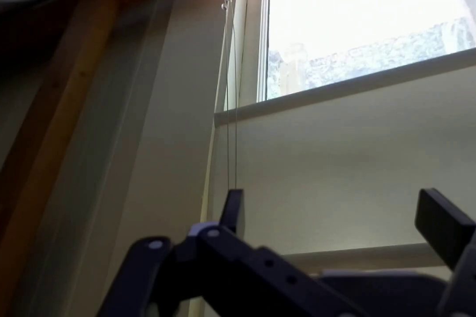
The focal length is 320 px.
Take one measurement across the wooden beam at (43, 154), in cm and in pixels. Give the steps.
Physical span ≈ 8.3 cm
Edges: (13, 143), (61, 161)
Span in pixels = √((61 − 13)² + (161 − 143)²) = 51 px
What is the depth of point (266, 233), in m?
0.389
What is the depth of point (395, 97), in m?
0.413
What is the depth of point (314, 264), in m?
0.348
